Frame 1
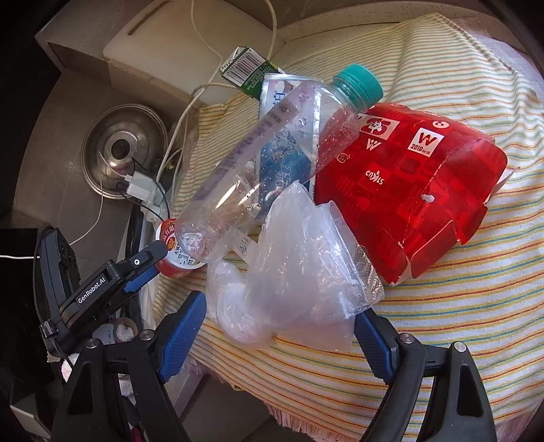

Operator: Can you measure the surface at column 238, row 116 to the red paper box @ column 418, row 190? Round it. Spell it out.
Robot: Thirty-four centimetres.
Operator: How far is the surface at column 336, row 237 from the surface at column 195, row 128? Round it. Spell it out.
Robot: Forty-four centimetres.
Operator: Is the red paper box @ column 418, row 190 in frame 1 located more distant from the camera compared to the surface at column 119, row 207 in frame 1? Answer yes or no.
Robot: No.
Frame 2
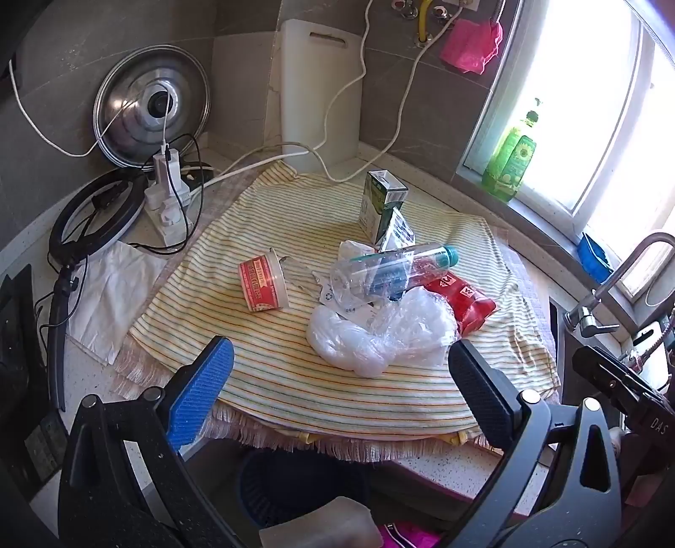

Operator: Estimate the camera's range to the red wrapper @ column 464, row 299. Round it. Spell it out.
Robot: Thirty-two centimetres.
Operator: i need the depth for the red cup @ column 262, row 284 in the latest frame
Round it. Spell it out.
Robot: Twenty-seven centimetres.
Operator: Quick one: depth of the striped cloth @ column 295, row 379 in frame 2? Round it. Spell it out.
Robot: Twenty-six centimetres.
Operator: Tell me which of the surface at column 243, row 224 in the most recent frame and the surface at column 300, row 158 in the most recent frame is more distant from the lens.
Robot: The surface at column 300, row 158 in the most recent frame.
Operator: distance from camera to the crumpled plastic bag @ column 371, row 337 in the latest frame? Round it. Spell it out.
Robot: Twenty-eight centimetres.
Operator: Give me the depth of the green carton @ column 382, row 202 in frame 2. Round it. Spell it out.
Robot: Thirty-eight centimetres.
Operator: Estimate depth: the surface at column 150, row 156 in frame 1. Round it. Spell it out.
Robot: Fifty-two centimetres.
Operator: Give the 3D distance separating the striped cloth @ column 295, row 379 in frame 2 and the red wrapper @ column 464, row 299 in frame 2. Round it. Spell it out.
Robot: Twenty-four centimetres.
